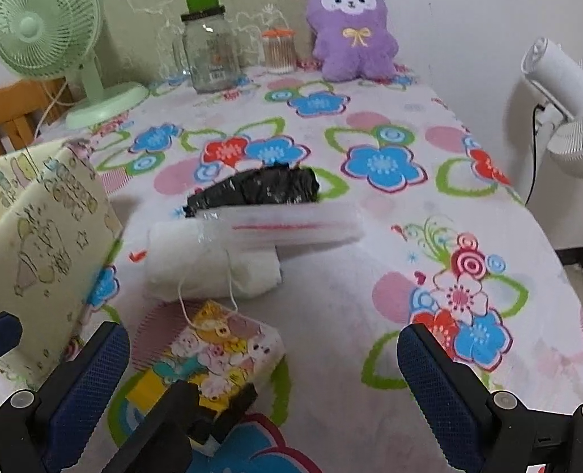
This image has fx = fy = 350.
Q1. The point at <400, 392> or the point at <140, 86>: which one is nearer the camera? Format: JSON
A1. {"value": "point at <400, 392>"}

Q2. So how far away from us is the point at <430, 42> in this picture? Measure in mm. Format: JSON
A2. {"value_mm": 589}

Q3. What depth does the camera see the point at <247, 95> at? Measure in mm. Format: JSON
A3. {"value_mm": 501}

Q4. Which sits in front relative to the camera, the point at <300, 20> or the point at <406, 279>? Format: JSON
A4. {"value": "point at <406, 279>"}

